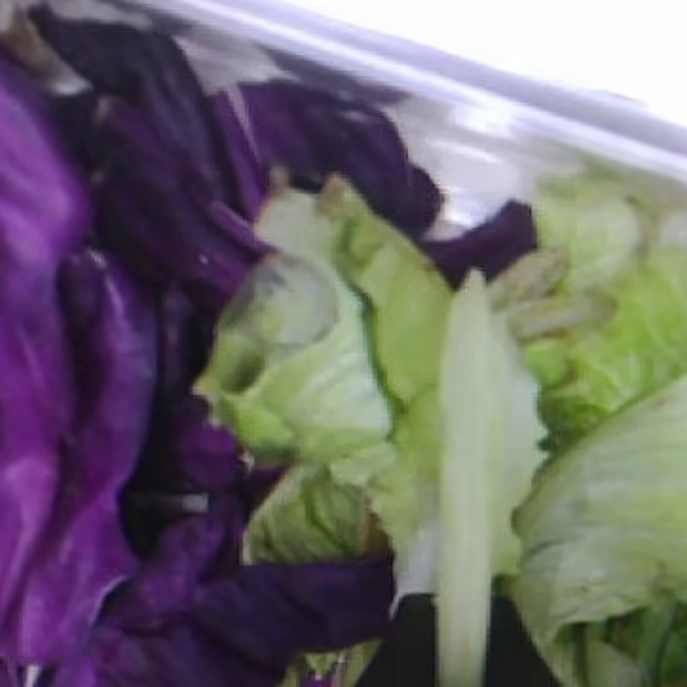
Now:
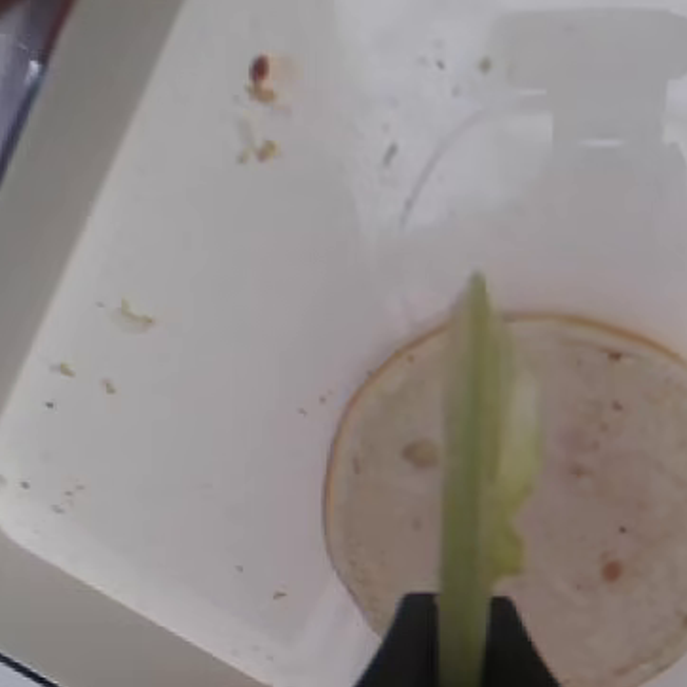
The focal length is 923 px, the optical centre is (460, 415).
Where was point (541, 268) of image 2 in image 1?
out of view
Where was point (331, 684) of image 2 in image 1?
out of view
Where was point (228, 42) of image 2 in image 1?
out of view
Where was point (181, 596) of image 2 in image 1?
out of view
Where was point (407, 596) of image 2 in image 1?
on the gripper
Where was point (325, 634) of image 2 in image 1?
out of view
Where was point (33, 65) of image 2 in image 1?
out of view
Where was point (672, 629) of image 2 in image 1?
out of view
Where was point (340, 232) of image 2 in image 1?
out of view
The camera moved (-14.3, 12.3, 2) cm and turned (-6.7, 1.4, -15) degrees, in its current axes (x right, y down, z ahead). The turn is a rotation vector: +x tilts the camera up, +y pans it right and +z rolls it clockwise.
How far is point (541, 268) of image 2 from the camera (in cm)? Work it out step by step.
In image 1: out of view, so can't triangulate
Estimated depth ≈ 19.1 cm
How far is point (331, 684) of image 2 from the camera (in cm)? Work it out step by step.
In image 1: out of view, so can't triangulate
Estimated depth ≈ 23.6 cm
